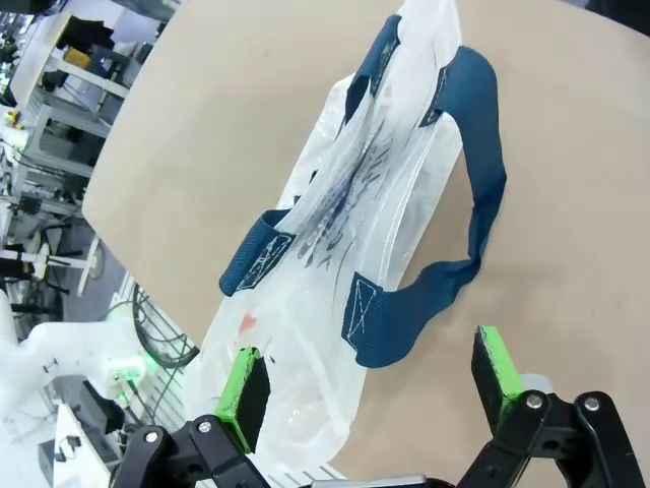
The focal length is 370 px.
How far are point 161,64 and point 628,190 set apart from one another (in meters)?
0.77

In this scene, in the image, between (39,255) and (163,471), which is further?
(39,255)

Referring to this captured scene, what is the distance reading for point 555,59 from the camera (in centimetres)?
33.1

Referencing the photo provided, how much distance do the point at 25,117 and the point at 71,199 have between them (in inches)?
26.20

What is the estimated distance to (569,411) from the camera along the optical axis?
0.08 metres

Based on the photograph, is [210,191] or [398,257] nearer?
[398,257]

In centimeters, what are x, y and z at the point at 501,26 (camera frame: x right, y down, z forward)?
(21.9, -28.0, 36.2)

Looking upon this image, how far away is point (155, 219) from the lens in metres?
0.53

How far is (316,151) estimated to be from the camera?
0.43 meters

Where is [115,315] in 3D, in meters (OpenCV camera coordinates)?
(-0.485, 0.148, 0.744)

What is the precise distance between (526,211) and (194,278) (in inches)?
16.38

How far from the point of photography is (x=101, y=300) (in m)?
1.92

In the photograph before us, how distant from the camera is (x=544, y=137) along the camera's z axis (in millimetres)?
330

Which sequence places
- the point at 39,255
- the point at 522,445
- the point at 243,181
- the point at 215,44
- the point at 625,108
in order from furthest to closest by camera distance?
the point at 39,255 > the point at 215,44 > the point at 243,181 > the point at 625,108 > the point at 522,445

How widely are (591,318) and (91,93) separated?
9.987 ft

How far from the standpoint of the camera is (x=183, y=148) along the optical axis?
53.0 centimetres

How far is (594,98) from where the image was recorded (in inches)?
12.13

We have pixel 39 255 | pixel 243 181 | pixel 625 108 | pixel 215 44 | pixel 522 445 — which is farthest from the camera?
pixel 39 255

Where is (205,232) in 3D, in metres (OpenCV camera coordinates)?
(-0.164, -0.026, 0.483)

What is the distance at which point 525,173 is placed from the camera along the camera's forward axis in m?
0.34

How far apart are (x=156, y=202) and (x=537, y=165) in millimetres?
528

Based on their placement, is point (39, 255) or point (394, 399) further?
point (39, 255)

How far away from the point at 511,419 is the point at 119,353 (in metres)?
0.75
